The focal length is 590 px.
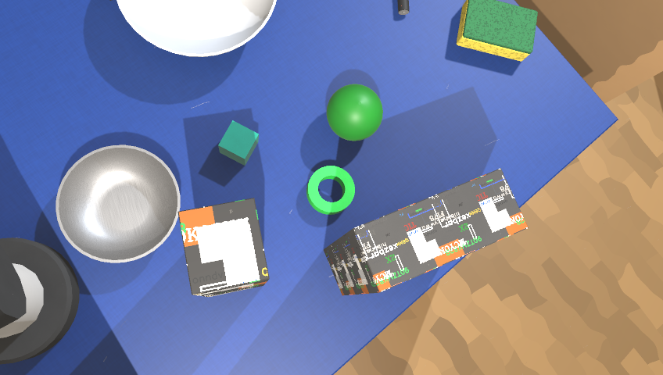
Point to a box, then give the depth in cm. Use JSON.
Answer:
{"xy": [223, 248], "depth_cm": 47.7}

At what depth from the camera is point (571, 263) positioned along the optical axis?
1686 millimetres

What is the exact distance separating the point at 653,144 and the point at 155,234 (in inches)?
64.87

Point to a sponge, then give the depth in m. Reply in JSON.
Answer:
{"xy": [497, 28], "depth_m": 0.746}

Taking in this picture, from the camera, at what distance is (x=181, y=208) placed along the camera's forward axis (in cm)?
67.9

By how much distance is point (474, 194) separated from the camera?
51.4 centimetres

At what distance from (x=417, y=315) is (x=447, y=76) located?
0.975 meters

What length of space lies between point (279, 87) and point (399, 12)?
0.611ft

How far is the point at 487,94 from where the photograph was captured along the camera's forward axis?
2.495 feet

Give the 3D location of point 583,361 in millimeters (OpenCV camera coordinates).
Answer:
(700, 483, 1636)

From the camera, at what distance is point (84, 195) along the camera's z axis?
2.154 feet

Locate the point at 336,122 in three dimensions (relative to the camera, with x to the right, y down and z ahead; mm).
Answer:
(6, -75, 674)

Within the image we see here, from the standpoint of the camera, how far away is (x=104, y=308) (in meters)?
0.648

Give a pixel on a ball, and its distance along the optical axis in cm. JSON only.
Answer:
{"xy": [354, 112], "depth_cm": 66.2}

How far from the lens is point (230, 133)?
0.670 m

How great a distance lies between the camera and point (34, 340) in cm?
60.0

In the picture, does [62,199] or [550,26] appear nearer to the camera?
[62,199]

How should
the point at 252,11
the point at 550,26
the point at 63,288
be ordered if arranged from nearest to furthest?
the point at 63,288 < the point at 252,11 < the point at 550,26

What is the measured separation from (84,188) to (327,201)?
0.272 m

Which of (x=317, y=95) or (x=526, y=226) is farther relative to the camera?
(x=317, y=95)
